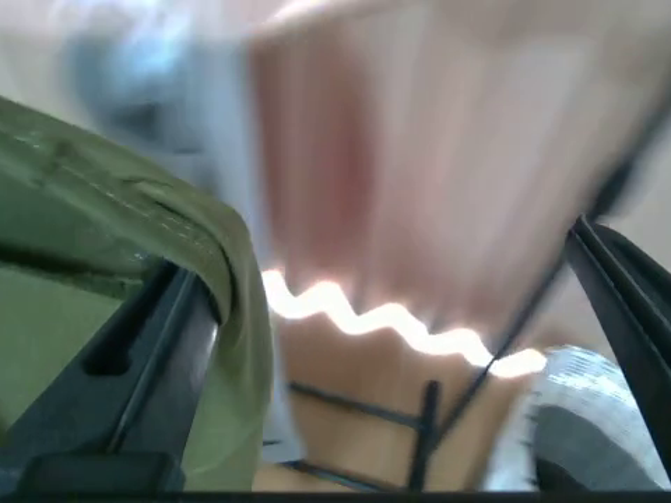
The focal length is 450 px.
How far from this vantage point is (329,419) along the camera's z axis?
3.307 feet

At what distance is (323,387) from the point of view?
1048 mm

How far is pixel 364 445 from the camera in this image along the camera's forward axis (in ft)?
3.216

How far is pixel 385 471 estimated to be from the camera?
953mm

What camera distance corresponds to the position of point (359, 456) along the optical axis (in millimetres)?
967

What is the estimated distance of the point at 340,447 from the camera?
3.197 ft
